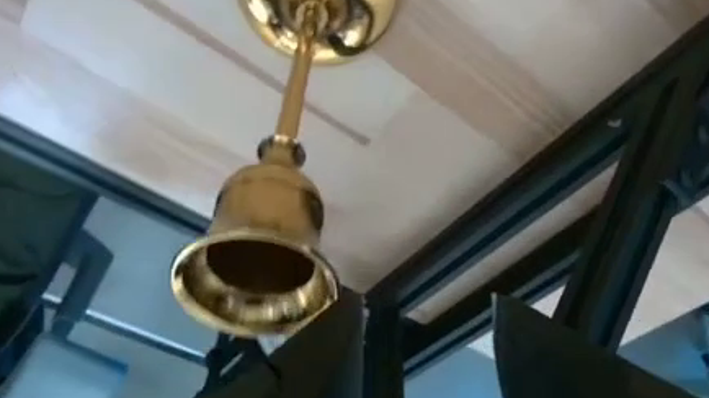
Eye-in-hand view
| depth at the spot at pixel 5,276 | 0.631 m |
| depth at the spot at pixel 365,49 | 0.232 m |
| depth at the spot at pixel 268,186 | 0.117 m |
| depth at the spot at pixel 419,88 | 0.250 m |
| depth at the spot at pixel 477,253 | 0.288 m |
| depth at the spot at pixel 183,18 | 0.232 m |
